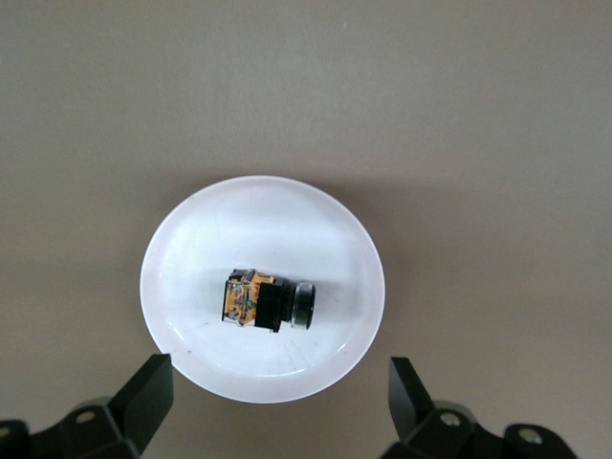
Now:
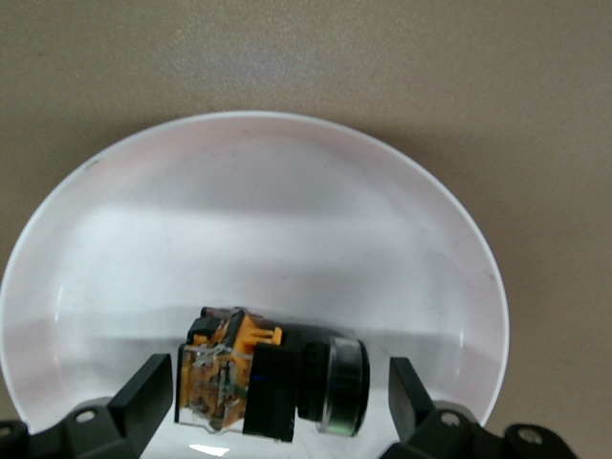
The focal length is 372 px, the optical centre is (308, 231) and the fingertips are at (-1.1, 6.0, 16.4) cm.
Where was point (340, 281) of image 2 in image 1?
[304, 255]
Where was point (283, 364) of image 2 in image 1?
[273, 290]
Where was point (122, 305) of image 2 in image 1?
[194, 267]
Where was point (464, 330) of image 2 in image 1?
[366, 281]
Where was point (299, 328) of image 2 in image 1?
[283, 278]
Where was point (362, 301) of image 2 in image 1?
[315, 265]
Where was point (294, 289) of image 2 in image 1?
[280, 258]
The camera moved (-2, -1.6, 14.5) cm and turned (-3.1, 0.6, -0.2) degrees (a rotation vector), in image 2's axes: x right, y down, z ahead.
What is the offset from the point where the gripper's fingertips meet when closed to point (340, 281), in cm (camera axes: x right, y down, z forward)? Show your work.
In image 1: (304, 255)
Lens distortion: small
With the camera's turn undone = (304, 255) rotated by (3.1, -0.6, 0.2) degrees = (300, 235)
Disparity in y = 235 - 281 = -46 px
Pixels from centre = 235 - 231 = 4 px
Depth = (focal length × move down - pixels from centre × move ahead) / disparity = (372 × (-1.6) - 4 × 14.5) / (-46) = (-595.2 - 58) / (-46) = -653.2 / (-46) = 14.2 cm
Right of the camera = (x - centre x) × depth / focal length = (340 - 308) × 14.2 / 372 = 1.2 cm
Down from the camera = (y - centre y) × depth / focal length = (281 - 231) × 14.2 / 372 = 1.9 cm
Offset = (right, down, depth) - fingertips = (1.2, 1.9, 14.2) - (-1.1, 6.0, 16.4) = (2.3, -4.1, -2.2) cm
Would closing now pinch that exact spot? no
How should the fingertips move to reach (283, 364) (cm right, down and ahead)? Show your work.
In image 1: (273, 290)
Lens distortion: small
With the camera's turn undone = (273, 290) rotated by (3.1, -0.6, 0.2) degrees = (269, 269)
Disparity in y = 269 - 364 = -95 px
Pixels from centre = 269 - 231 = 38 px
Depth = (focal length × move down - pixels from centre × move ahead) / disparity = (372 × (-1.6) - 38 × 14.5) / (-95) = (-595.2 - 551) / (-95) = -1146.2 / (-95) = 12.1 cm
Right of the camera = (x - centre x) × depth / focal length = (283 - 308) × 12.1 / 372 = -0.8 cm
Down from the camera = (y - centre y) × depth / focal length = (364 - 231) × 12.1 / 372 = 4.3 cm
Offset = (right, down, depth) - fingertips = (-0.8, 4.3, 12.1) - (-1.1, 6.0, 16.4) = (0.3, -1.7, -4.3) cm
Would closing now pinch that exact spot? no
